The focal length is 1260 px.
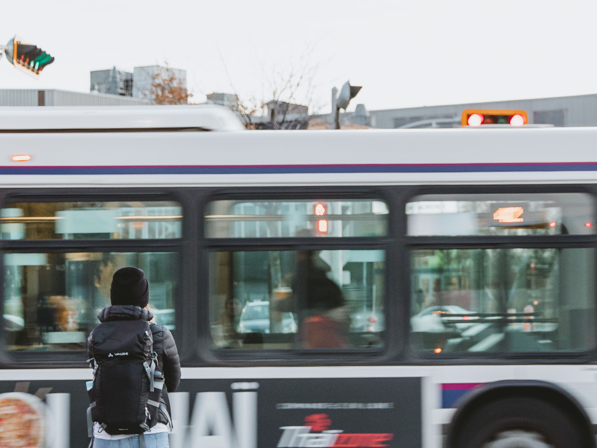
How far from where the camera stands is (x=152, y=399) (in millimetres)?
6224

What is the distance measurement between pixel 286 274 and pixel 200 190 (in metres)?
0.85

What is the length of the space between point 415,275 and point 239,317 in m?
1.27

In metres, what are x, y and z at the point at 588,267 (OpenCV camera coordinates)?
(2.02, 0.30, 8.76)

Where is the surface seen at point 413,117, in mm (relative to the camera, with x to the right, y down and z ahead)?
(3950, -3635, 43066)

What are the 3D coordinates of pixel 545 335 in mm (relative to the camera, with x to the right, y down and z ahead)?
(1726, 780, 8780)

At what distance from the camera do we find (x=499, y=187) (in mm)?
8827

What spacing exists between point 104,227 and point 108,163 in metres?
0.45

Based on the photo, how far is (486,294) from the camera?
8796 millimetres

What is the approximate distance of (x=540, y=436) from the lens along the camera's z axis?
876 cm

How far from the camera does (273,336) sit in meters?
8.81

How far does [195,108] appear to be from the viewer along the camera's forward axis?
9.10m

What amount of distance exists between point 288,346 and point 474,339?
1302mm

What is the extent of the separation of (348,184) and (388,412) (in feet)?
5.31

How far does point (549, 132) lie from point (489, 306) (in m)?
1.30

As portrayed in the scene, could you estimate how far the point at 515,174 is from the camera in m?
8.83

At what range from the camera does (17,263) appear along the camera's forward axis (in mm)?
8850

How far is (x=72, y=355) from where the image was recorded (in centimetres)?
879
